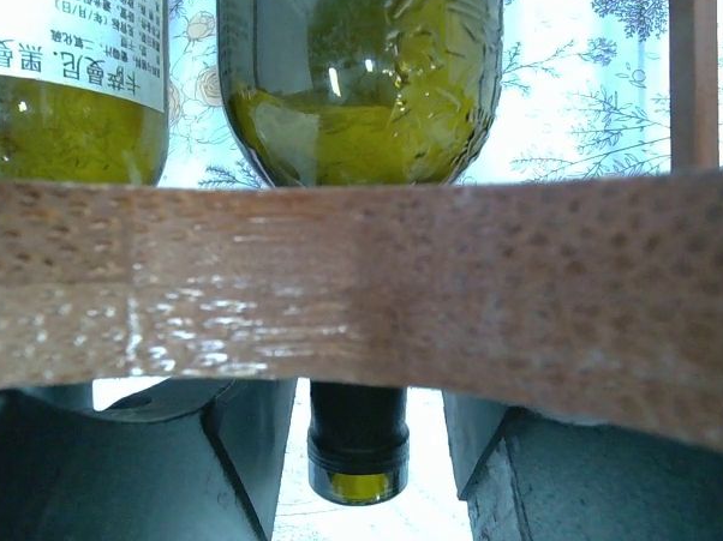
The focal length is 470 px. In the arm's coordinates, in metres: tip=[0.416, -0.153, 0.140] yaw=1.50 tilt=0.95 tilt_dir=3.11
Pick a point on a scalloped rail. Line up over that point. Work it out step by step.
Scalloped rail: pixel (233, 282)
Spot straight below the gripper: (366, 318)
Offset right in the picture: about -0.011 m
Offset up in the picture: about 0.008 m
Picture right, in the arm's axes = (cos(yaw), sin(yaw)) = (cos(1.50), sin(1.50)) = (0.071, 0.997)
Picture up, in the arm's axes = (-sin(yaw), cos(yaw)) = (-0.997, 0.071)
Move = offset right * picture right + offset up * picture up = -0.011 * (0.071, 0.997) + 0.008 * (-0.997, 0.071) = (-0.009, -0.010) m
New position = tip + move = (0.416, -0.153) + (-0.009, -0.010) = (0.407, -0.163) m
Length of the move = sqrt((-0.009)^2 + (-0.010)^2) = 0.013 m
Lined up before the move (within 0.02 m)? 0.013 < 0.02, so yes
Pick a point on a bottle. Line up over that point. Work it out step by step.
Bottle: pixel (76, 31)
Spot straight below the gripper: (366, 318)
Offset right in the picture: about -0.068 m
Offset up in the picture: about 0.069 m
Picture right, in the arm's axes = (cos(yaw), sin(yaw)) = (cos(1.50), sin(1.50)) = (0.071, 0.997)
Picture up, in the arm's axes = (-sin(yaw), cos(yaw)) = (-0.997, 0.071)
Move = offset right * picture right + offset up * picture up = -0.068 * (0.071, 0.997) + 0.069 * (-0.997, 0.071) = (-0.074, -0.063) m
New position = tip + move = (0.416, -0.153) + (-0.074, -0.063) = (0.342, -0.216) m
Length of the move = sqrt((-0.074)^2 + (-0.063)^2) = 0.097 m
Lined up before the move (within 0.02 m)? 0.097 >= 0.02, so no
